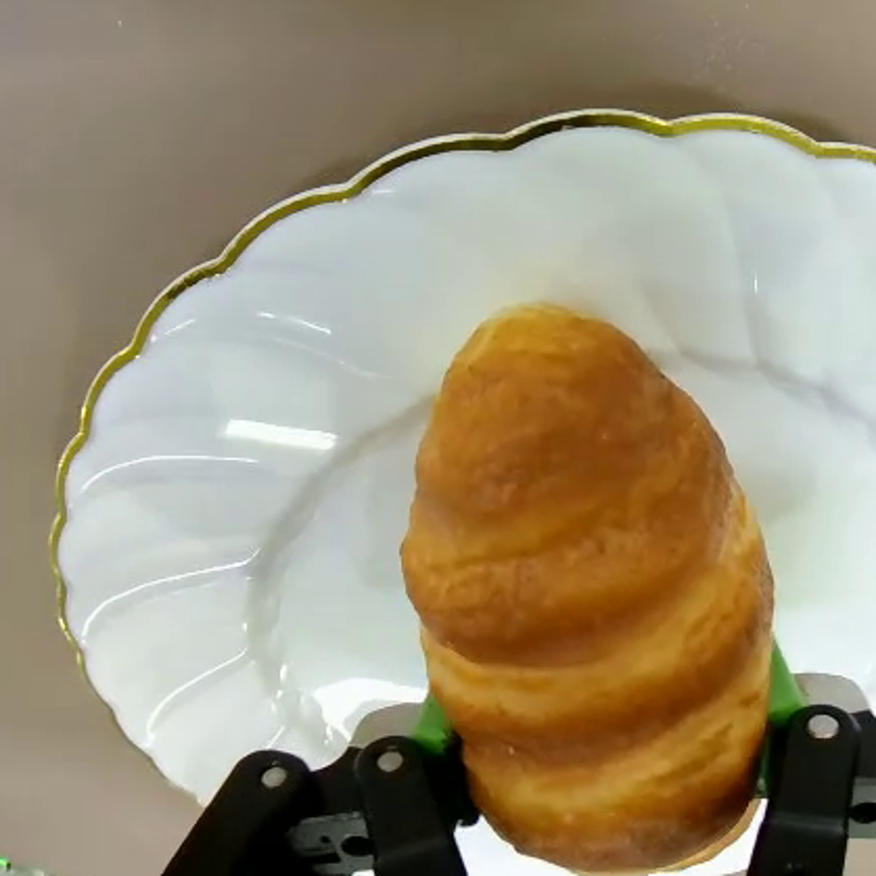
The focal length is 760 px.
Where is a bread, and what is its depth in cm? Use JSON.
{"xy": [586, 573], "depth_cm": 9.3}
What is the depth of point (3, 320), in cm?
10.5
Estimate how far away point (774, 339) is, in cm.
10.7
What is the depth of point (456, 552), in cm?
9.6
